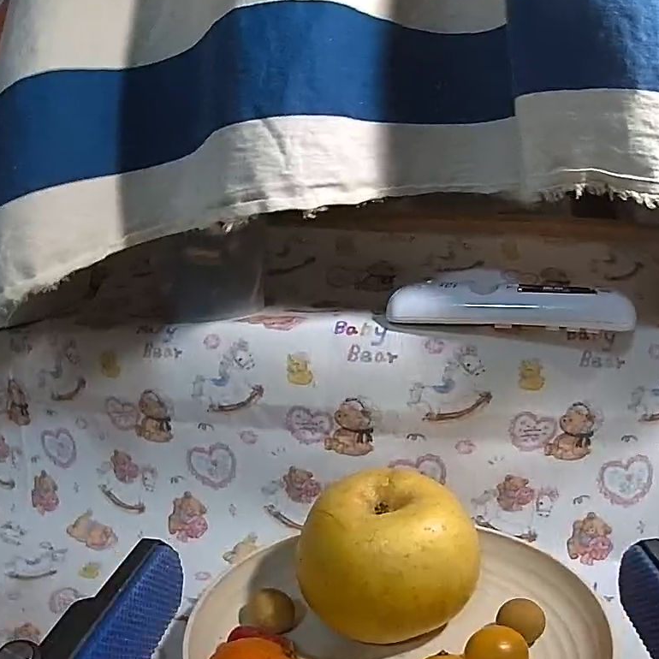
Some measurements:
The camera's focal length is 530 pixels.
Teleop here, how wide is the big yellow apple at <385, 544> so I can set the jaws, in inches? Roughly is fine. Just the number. 3
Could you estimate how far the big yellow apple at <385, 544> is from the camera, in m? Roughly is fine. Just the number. 0.21
